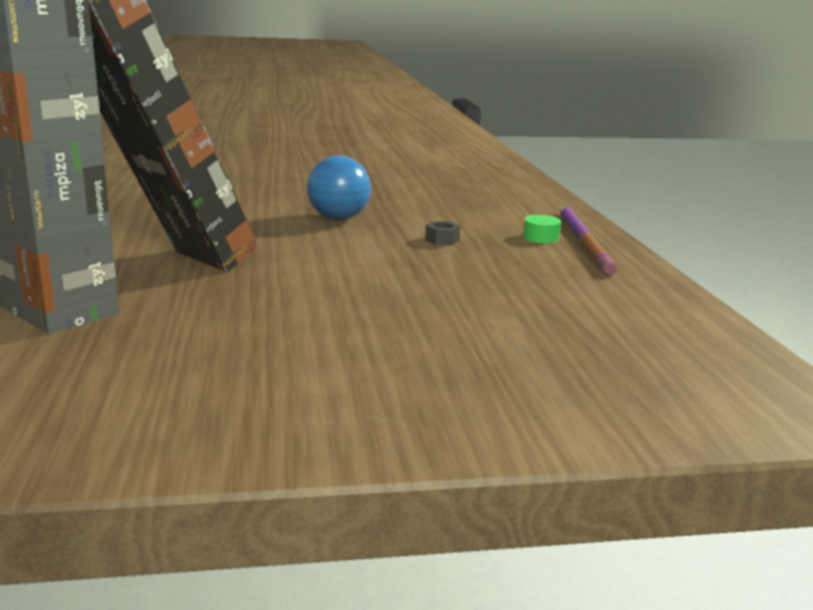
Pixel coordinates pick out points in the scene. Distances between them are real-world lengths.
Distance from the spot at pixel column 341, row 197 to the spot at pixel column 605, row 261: 6.8 inches
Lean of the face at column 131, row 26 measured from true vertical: 0°
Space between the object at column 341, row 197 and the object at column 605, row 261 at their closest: 5.3 inches
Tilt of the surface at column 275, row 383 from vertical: 90°
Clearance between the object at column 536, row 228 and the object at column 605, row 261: 0.4 inches
